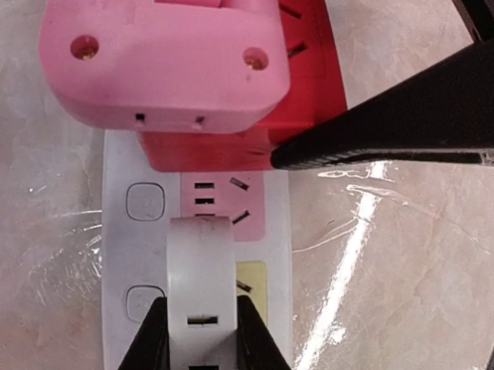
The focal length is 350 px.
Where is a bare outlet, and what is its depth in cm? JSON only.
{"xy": [217, 194], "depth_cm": 13.8}
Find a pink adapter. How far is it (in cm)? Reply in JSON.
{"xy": [163, 38], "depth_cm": 7.0}
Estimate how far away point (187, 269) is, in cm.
8.2
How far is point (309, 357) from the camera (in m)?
0.146
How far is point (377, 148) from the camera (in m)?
0.071
